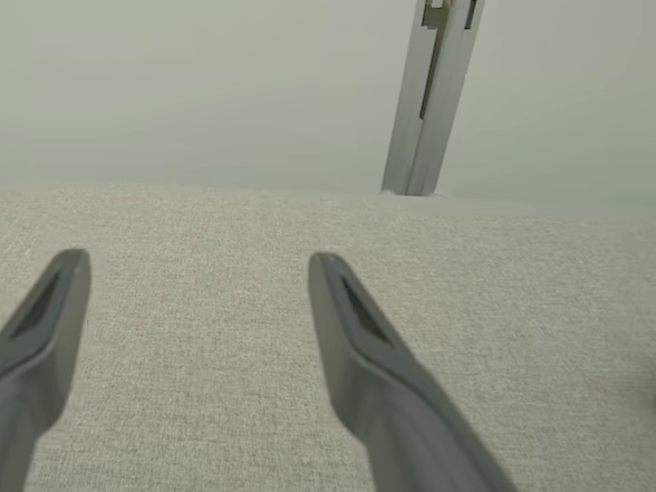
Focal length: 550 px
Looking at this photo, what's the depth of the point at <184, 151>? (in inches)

It's 30.1 inches away.

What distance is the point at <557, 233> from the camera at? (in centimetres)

Maybe 47.5 centimetres.

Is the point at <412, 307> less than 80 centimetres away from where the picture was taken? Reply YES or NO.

YES

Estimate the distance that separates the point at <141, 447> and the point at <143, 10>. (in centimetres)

Approximately 59.9 centimetres.

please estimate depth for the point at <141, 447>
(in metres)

0.233 metres.

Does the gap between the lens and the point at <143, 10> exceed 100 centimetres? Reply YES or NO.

NO

